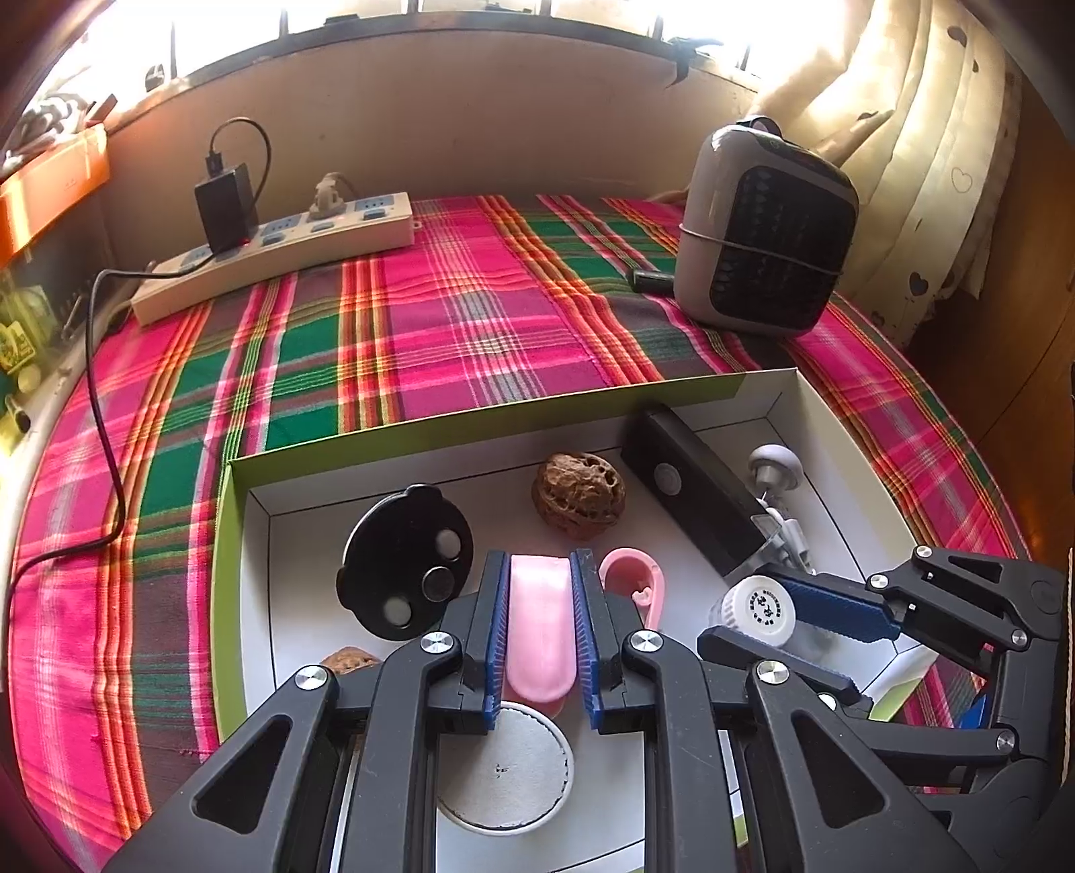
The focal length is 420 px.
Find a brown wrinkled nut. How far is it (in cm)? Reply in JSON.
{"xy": [577, 493], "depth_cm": 12.9}
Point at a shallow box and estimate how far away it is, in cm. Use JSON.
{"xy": [470, 421], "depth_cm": 13.4}
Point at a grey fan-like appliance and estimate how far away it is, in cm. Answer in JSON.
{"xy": [766, 227], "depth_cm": 18.2}
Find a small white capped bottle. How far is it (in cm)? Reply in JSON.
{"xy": [759, 608], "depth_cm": 11.5}
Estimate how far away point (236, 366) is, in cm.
18.7
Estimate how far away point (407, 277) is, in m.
0.248
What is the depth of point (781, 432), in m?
0.187
